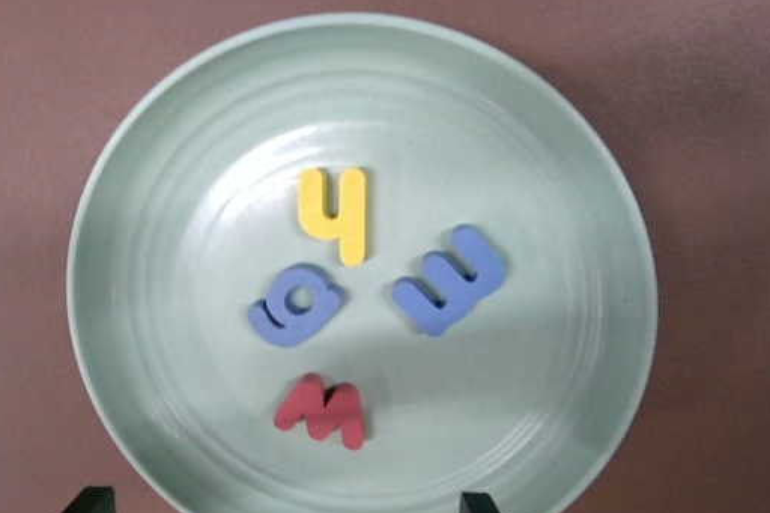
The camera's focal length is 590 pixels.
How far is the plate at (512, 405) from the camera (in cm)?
20.1
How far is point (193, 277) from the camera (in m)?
0.224
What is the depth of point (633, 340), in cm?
18.5
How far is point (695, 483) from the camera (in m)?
0.223
